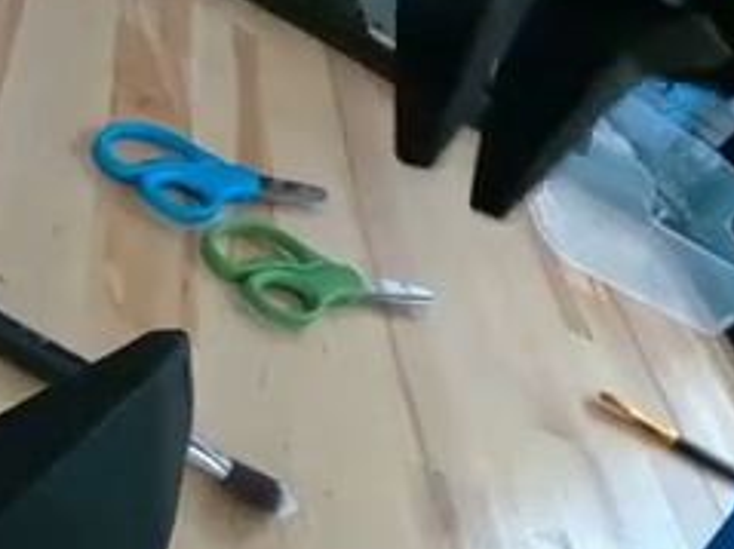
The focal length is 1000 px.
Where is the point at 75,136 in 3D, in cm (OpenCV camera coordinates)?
(-11.7, -5.6, 40.8)

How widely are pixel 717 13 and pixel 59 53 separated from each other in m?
0.294

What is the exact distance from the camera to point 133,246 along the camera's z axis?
38.2cm

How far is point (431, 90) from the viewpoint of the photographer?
8.99 inches

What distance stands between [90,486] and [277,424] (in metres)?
0.282

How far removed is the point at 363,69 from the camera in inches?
26.11

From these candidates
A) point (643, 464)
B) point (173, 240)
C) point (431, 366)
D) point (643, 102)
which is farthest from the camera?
point (643, 102)

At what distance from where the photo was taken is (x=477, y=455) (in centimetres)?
42.6

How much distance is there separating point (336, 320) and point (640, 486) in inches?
7.09

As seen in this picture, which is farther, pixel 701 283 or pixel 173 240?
pixel 701 283

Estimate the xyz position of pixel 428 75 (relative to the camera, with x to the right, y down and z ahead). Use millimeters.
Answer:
(14, -46, 229)

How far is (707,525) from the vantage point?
50.8 centimetres

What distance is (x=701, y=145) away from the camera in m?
0.773

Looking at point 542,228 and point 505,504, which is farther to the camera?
point 542,228

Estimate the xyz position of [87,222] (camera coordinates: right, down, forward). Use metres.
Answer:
(-0.103, -0.020, 0.376)

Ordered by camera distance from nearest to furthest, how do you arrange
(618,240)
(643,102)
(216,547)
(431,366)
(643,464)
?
(216,547)
(431,366)
(643,464)
(618,240)
(643,102)

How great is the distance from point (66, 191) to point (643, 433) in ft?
1.069

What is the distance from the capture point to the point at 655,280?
0.665m

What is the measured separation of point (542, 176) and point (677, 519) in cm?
29.6

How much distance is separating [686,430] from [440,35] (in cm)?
40.8

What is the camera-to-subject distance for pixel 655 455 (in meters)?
0.527

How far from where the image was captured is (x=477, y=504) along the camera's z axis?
0.401 metres

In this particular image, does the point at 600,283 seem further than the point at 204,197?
Yes
